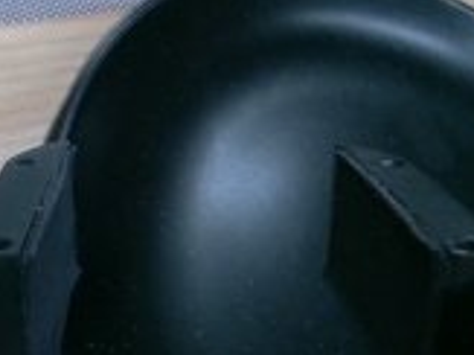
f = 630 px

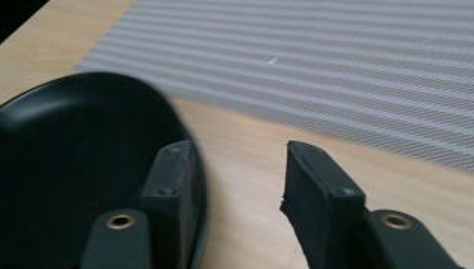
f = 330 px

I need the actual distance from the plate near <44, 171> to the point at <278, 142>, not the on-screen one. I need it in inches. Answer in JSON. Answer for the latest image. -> {"value_in": 6.6}
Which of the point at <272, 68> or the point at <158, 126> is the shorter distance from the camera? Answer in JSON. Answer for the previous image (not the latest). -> {"value": "point at <158, 126>"}
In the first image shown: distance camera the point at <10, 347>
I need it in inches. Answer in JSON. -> {"value_in": 2.8}
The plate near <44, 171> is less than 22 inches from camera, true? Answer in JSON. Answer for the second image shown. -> {"value": true}
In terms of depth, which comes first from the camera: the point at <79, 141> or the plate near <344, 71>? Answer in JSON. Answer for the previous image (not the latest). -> {"value": "point at <79, 141>"}
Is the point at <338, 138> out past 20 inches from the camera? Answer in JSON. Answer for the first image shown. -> {"value": false}
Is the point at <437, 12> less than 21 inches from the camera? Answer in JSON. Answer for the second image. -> {"value": true}
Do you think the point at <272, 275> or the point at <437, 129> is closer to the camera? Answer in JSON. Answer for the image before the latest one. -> {"value": "point at <272, 275>"}
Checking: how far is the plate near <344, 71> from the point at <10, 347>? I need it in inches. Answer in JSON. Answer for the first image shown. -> {"value_in": 6.6}
